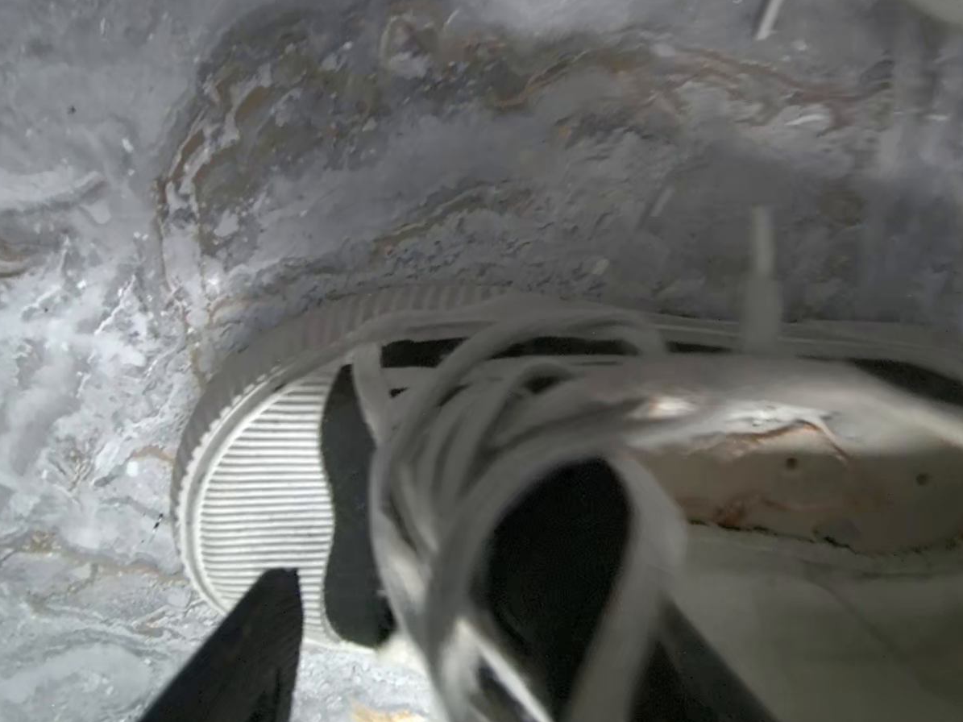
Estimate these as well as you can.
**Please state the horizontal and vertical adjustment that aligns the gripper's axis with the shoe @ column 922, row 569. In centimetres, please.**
Right by 12.6 cm and down by 3.9 cm

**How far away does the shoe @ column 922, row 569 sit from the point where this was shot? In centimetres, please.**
14.6 cm

